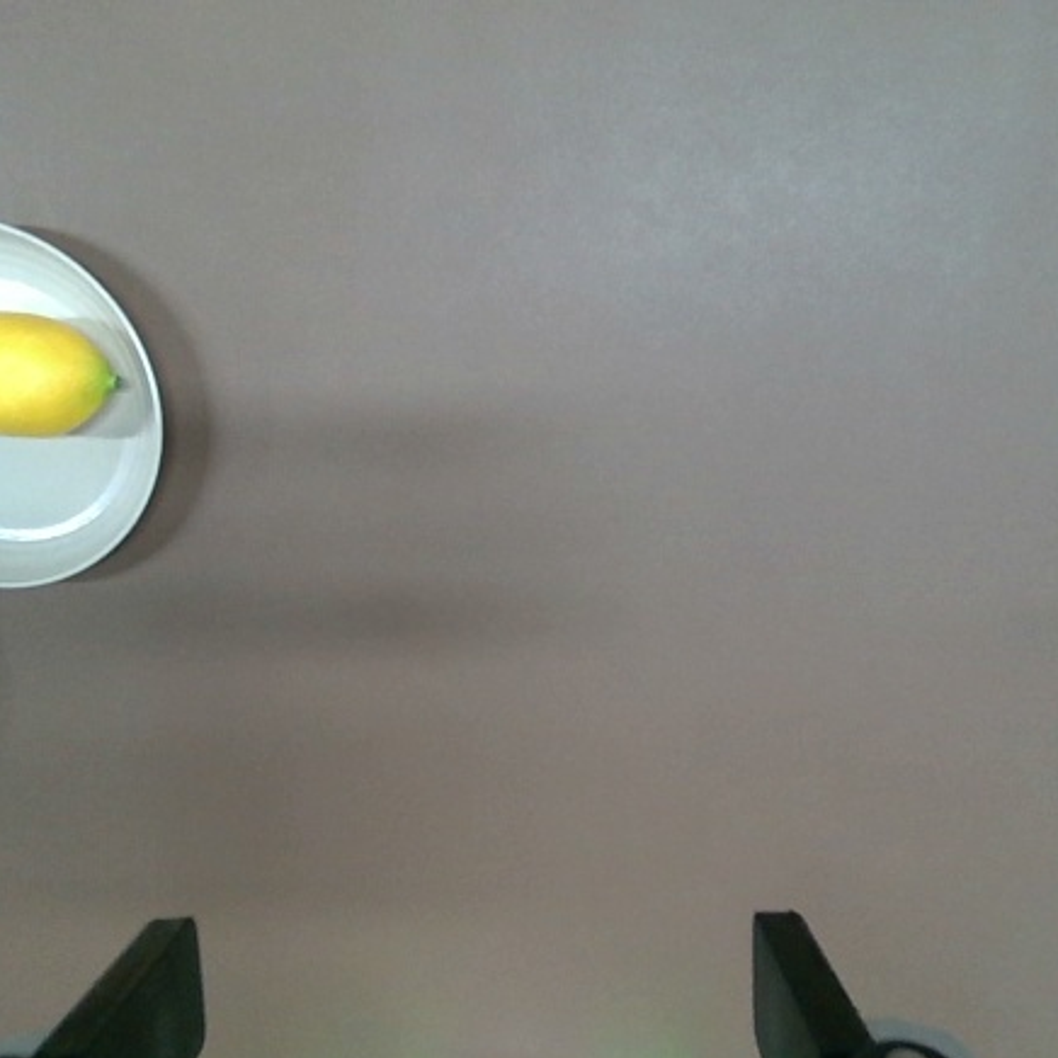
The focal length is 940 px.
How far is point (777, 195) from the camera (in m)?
0.486
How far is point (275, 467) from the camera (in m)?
0.533
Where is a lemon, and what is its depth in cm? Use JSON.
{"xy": [15, 372], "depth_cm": 45.8}
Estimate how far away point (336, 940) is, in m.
0.626
